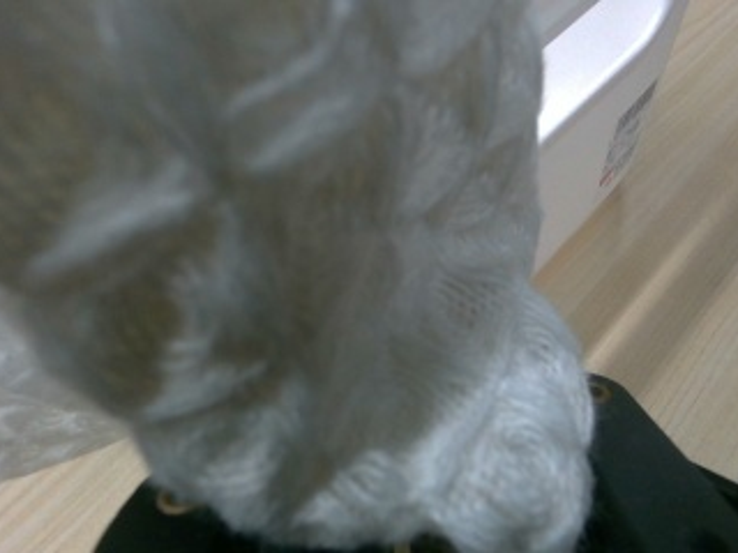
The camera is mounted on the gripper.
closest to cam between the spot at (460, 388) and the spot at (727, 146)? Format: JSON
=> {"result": "spot at (460, 388)"}
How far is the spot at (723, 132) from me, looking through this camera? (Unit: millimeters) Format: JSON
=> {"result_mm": 216}
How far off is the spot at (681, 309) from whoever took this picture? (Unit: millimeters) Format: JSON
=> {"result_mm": 175}
